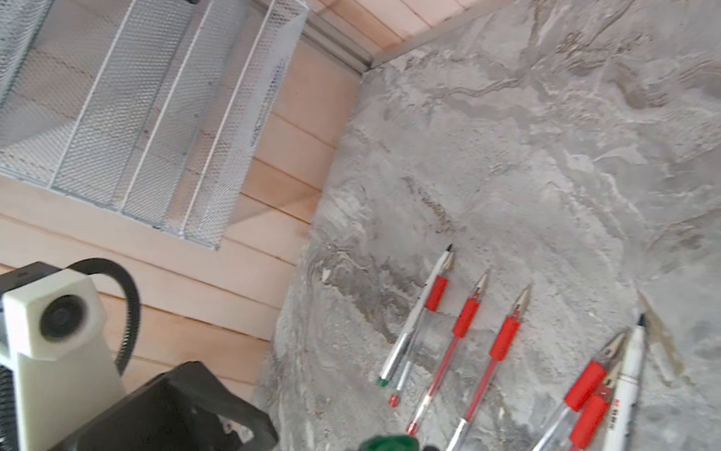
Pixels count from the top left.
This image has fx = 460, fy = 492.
is the surface at (x=480, y=241) further away than 600 mm from cam
Answer: no
Work out how far the surface at (x=242, y=87) is from the camera's viewpoint.
Answer: 633 mm
Tell me how far it is between the surface at (x=410, y=272) and the surface at (x=242, y=87).
Answer: 354 mm
From this vantage point, how far off is the surface at (x=410, y=272)?
Answer: 452 mm
I need the depth offset of the surface at (x=49, y=47) relative to the surface at (x=452, y=268), please.
Answer: 136 mm
Between the surface at (x=690, y=263) and the surface at (x=14, y=133), which is nearer the lens?
Answer: the surface at (x=690, y=263)
